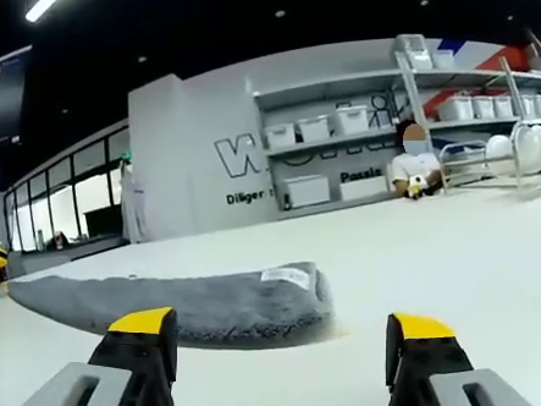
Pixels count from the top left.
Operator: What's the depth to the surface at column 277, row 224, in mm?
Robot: I'd say 1055 millimeters.
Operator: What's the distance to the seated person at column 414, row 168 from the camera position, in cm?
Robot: 166.4 centimeters, roughly.
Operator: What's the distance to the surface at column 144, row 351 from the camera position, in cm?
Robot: 7.2 centimeters or so.
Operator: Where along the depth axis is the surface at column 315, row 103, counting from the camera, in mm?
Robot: About 2711 millimeters from the camera.
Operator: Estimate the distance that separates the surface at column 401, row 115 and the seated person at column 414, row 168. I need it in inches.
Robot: Roughly 48.6 inches.
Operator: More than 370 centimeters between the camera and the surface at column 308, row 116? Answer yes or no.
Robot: No
